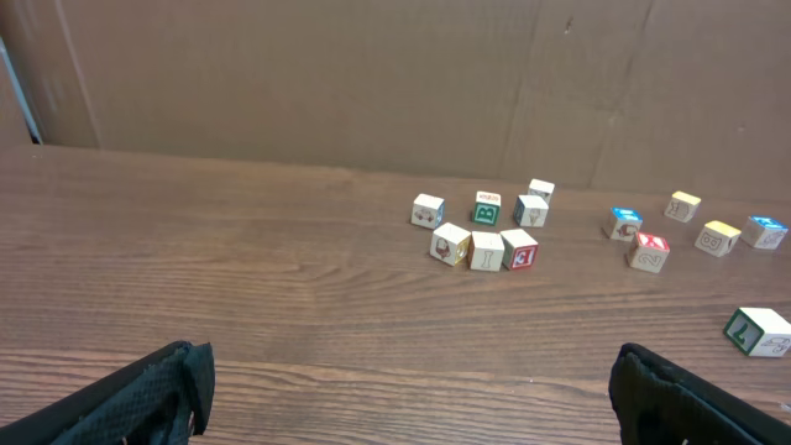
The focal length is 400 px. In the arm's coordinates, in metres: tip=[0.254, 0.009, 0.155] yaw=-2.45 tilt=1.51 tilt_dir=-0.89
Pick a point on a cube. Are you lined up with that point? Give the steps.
Cube: at (757, 331)
Where the gripper would land if lowered straight down: below the picture
Error right in the picture ~ 0.319 m
Error up in the picture ~ 0.178 m
Picture right, in the arm's axes = (cos(yaw), sin(yaw)) = (cos(-2.45), sin(-2.45)) = (-0.770, -0.638)
Picture up, in the arm's axes = (-sin(yaw), cos(yaw)) = (0.638, -0.770)
Move = error right * picture right + error up * picture up = 0.319 * (-0.770, -0.638) + 0.178 * (0.638, -0.770) = (-0.132, -0.341) m
Target = tip + move = (0.254, 0.009) + (-0.132, -0.341) = (0.122, -0.332) m
Length of the move = sqrt((-0.132)**2 + (-0.341)**2) = 0.366 m
Lined up (within 0.02 m)? 0.366 >= 0.02, so no
